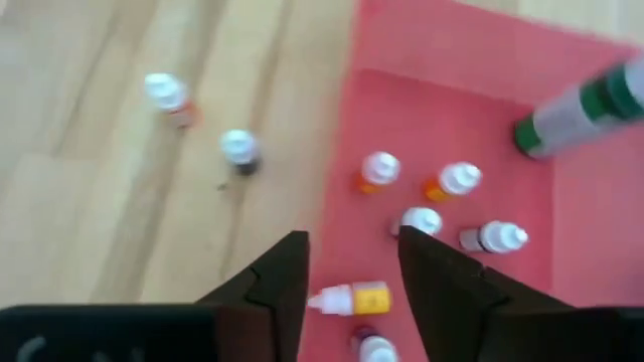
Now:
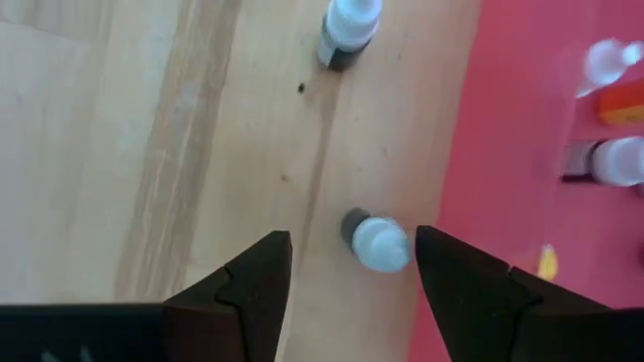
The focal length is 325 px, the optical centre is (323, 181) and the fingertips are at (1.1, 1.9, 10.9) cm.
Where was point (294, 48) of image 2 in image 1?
[219, 163]
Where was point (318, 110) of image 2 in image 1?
[232, 201]
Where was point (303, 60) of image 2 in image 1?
[224, 170]
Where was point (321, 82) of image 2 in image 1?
[235, 183]
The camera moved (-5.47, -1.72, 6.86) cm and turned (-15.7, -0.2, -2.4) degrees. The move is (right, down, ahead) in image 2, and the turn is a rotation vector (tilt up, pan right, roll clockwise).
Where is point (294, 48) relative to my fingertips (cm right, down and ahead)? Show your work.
Match in image 1: (219, 163)
Lens distortion: small
With the camera's turn undone = (219, 163) rotated by (15.7, 0.2, 2.4) degrees = (217, 65)
Disparity in x = 217 - 294 = -77 px
Pixels from centre = 217 - 323 = -106 px
Depth = (focal length * move right - pixels from centre * move ahead) / disparity = (325 * (-5.47) - (-106) * 6.86) / (-77) = (-1777.75 - (-727.16)) / (-77) = -1050.59 / (-77) = 13.6 cm
Right of the camera = (x - centre x) * depth / focal length = (294 - 323) * 13.6 / 325 = -1.2 cm
Down from the camera = (y - centre y) * depth / focal length = (48 - 181) * 13.6 / 325 = -5.6 cm
From the fingertips = (right, down, depth) - fingertips = (-1.2, -5.6, 13.6) - (1.1, 1.9, 10.9) = (-2.3, -7.5, 2.7) cm
Between the fingers? no
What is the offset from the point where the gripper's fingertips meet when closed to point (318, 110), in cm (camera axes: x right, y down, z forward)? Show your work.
Match in image 1: (232, 201)
Lens distortion: small
With the camera's turn undone = (232, 201) rotated by (15.7, 0.2, 2.4) degrees = (232, 107)
Disparity in x = 232 - 318 = -86 px
Pixels from centre = 232 - 323 = -91 px
Depth = (focal length * move right - pixels from centre * move ahead) / disparity = (325 * (-5.47) - (-91) * 6.86) / (-86) = (-1777.75 - (-624.26)) / (-86) = -1153.49 / (-86) = 13.4 cm
Right of the camera = (x - centre x) * depth / focal length = (318 - 323) * 13.4 / 325 = -0.2 cm
Down from the camera = (y - centre y) * depth / focal length = (110 - 181) * 13.4 / 325 = -2.9 cm
From the fingertips = (right, down, depth) - fingertips = (-0.2, -2.9, 13.4) - (1.1, 1.9, 10.9) = (-1.3, -4.8, 2.5) cm
Between the fingers? no
